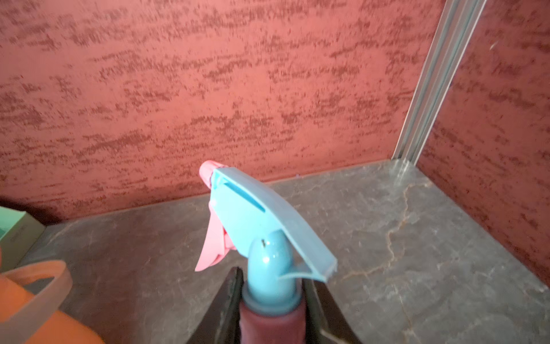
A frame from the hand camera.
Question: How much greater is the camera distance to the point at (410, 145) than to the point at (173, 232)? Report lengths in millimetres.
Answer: 63 mm

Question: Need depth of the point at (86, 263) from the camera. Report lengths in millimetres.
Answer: 299 mm

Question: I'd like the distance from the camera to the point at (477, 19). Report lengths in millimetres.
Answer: 269 mm

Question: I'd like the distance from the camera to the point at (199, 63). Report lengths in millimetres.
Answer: 272 mm

